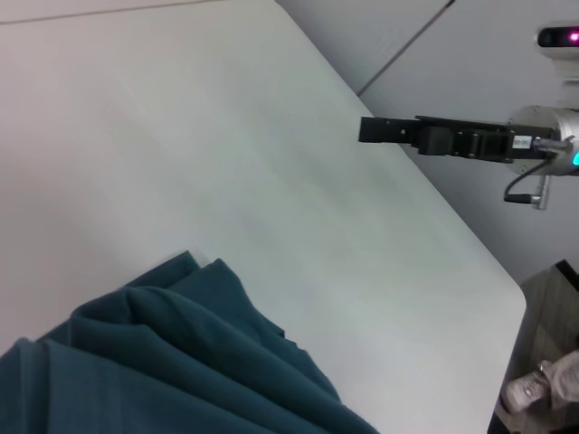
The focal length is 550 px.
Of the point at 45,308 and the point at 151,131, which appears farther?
the point at 151,131

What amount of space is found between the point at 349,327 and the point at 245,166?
0.198 m

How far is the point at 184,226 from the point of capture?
48.6 cm

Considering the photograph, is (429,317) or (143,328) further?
(429,317)

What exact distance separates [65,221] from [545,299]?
2578 millimetres

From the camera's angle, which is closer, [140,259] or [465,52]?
[140,259]

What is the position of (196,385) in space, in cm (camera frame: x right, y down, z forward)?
(-6.2, 11.7, 39.3)

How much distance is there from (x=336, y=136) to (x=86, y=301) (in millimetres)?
434

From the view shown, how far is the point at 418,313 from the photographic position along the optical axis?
62.7 cm

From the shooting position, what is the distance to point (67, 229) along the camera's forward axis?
41.6cm

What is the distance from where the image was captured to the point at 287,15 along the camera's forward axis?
0.836 metres

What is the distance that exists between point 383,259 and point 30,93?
15.84 inches

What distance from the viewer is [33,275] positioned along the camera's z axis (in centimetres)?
38.1

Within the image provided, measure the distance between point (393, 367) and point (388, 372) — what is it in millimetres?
10

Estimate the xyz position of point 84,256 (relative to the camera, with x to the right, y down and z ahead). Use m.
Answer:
(-0.148, 0.027, 0.412)

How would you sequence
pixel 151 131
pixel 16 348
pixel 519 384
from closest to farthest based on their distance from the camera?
pixel 16 348, pixel 151 131, pixel 519 384

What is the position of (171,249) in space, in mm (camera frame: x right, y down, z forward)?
(-94, 24, 464)

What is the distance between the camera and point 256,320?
1.482 ft

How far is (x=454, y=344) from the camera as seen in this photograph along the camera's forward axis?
2.088 feet

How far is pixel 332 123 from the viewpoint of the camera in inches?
29.22

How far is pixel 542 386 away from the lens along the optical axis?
1.945 meters

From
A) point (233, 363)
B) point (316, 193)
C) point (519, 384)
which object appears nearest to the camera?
point (233, 363)

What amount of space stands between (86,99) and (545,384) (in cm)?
193.6
